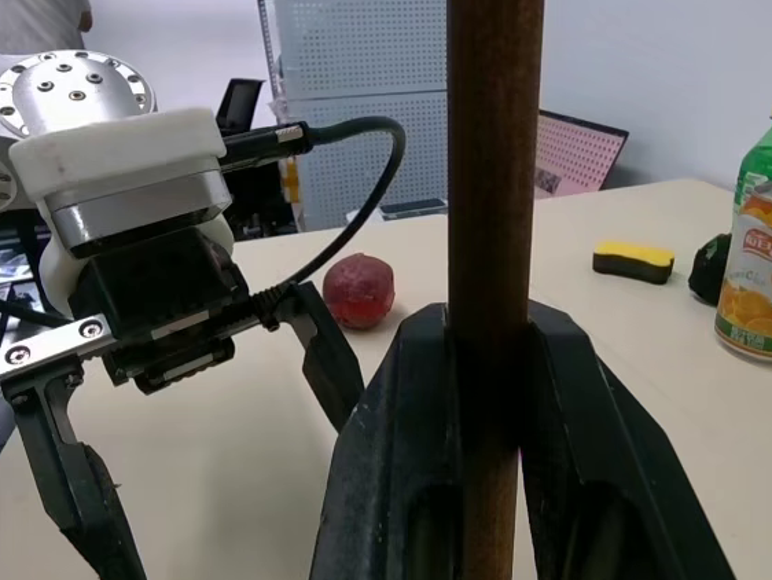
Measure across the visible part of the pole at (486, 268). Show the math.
Actual size ≈ 1.1 cm
Opposite edges: (450, 267), (528, 270)
Apparent size = √((528 - 450)² + (270 - 267)²) = 78 px
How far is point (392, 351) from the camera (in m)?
0.078
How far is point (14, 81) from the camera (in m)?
0.188
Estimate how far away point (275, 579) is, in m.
0.229
